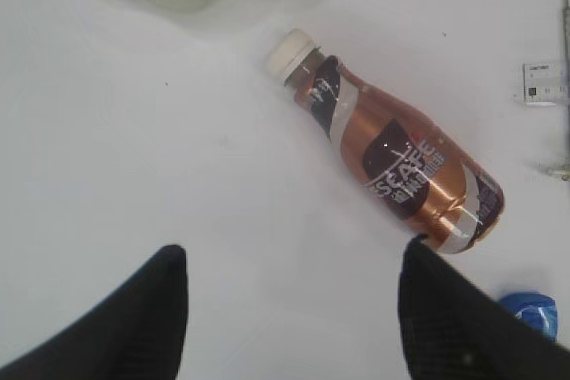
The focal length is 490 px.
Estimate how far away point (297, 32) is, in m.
0.288
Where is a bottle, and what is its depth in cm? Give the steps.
Pixel: (394, 161)
Opposite edges: (279, 45), (485, 234)
Apparent size = √((485 − 279)² + (234 − 45)²) = 280 px
Real size ≈ 16.0 cm
Depth = focal length × real size / apparent size = 490 × 16.0 / 280 = 28.0 cm
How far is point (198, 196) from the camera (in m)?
0.328
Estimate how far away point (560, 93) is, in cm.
32.3
